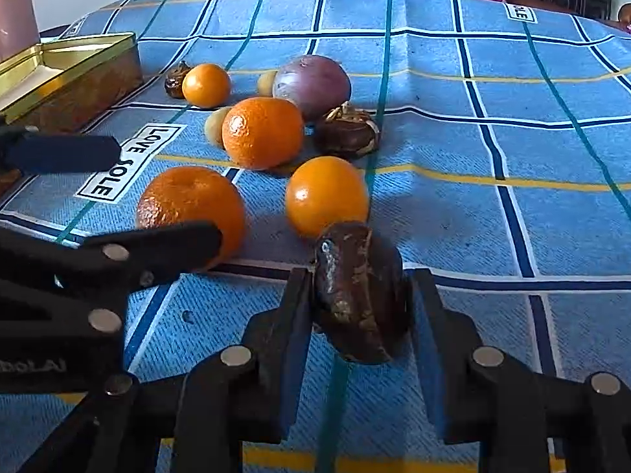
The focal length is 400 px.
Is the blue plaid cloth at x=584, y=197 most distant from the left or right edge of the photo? left
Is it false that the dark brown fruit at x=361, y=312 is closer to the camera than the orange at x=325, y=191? no
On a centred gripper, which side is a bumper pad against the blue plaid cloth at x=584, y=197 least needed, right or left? left
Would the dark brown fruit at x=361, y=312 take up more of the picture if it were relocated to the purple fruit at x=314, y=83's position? no
